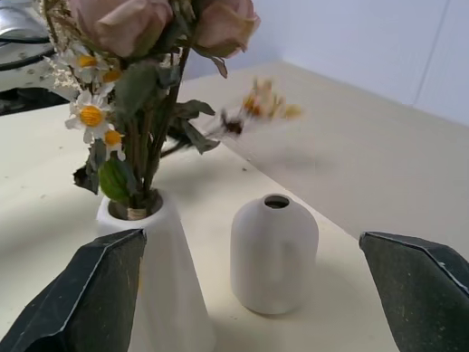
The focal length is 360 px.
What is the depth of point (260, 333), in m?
0.289
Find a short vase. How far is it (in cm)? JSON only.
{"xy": [274, 252], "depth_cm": 26.4}
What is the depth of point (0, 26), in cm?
31.2
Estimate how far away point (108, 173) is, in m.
0.181
